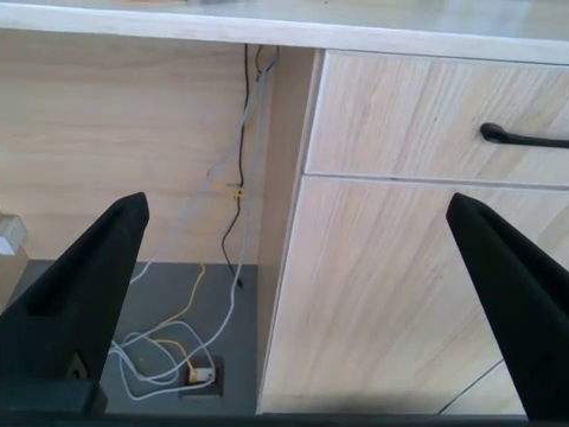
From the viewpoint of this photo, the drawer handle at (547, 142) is 14.6 in away.
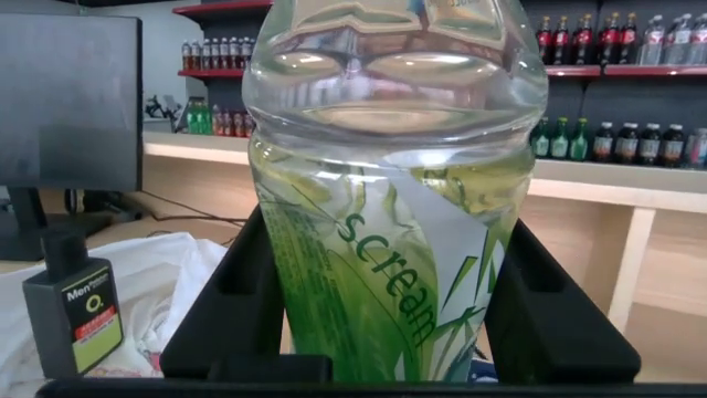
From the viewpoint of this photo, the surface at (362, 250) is 2.9 in away.
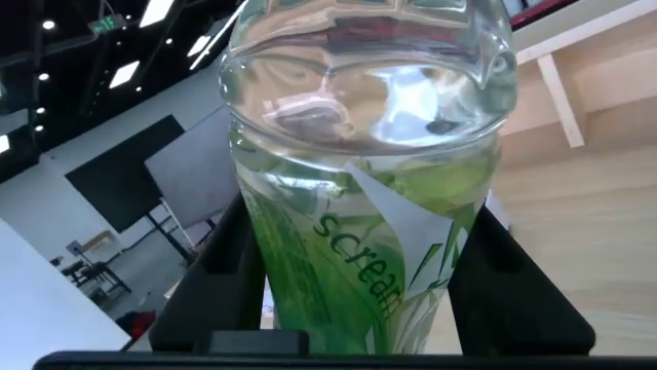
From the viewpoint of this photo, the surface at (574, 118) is 19.7 in away.
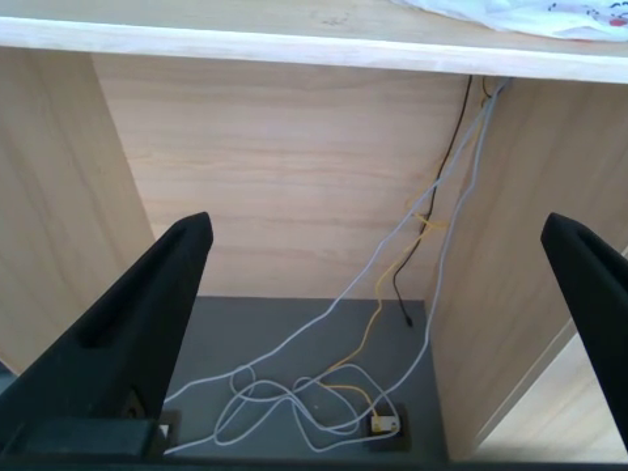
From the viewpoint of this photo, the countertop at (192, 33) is 11.3 in away.
